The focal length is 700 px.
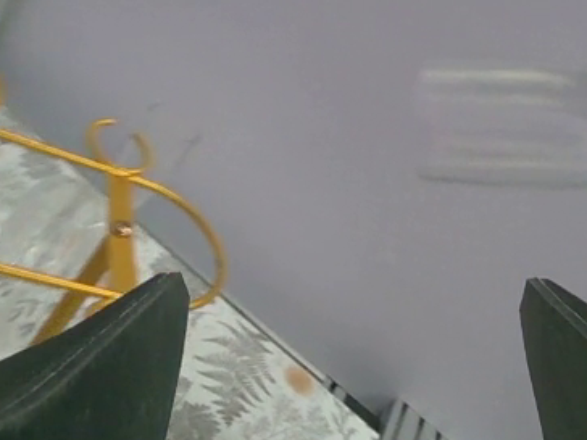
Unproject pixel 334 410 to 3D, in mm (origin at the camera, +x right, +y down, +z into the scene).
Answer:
(52, 230, 845)

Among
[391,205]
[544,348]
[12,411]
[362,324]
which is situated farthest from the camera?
[362,324]

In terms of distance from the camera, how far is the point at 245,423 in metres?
0.75

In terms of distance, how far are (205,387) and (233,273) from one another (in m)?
0.23

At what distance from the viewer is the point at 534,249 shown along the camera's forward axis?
797 millimetres

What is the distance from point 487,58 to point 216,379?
45.8 centimetres

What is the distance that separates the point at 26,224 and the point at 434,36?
0.49 meters

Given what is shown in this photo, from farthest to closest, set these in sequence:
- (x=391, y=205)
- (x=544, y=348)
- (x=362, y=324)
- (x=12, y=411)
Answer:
1. (x=362, y=324)
2. (x=391, y=205)
3. (x=544, y=348)
4. (x=12, y=411)

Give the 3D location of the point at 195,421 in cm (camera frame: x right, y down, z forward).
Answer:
(-9.5, 20.1, 71.0)

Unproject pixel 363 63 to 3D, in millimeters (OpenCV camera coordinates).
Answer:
(82, -180, 791)

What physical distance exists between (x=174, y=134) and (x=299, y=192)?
0.587 ft

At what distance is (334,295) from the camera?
35.86 inches

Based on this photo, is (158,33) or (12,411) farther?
(158,33)

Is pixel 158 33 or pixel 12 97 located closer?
pixel 158 33

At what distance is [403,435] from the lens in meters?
0.88

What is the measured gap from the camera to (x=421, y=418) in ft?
3.05

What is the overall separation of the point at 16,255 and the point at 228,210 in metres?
0.27

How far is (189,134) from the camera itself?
90.2 centimetres

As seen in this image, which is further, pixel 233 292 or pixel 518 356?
pixel 233 292

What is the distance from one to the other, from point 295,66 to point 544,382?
0.73 m

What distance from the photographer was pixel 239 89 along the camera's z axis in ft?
2.81

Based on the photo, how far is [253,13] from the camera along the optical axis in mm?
817

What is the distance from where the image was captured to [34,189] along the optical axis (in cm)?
82.1
